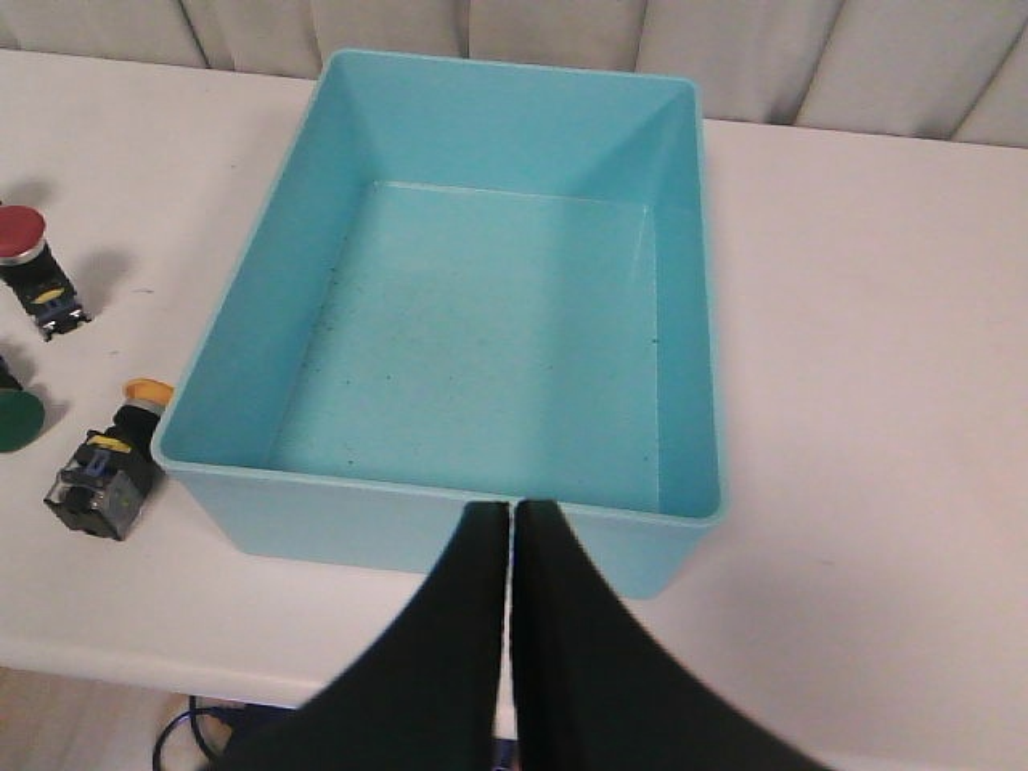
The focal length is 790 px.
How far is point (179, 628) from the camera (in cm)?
38.2
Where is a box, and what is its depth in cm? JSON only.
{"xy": [461, 314], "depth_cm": 50.8}
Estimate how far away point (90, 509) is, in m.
0.384
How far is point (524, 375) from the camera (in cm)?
47.9
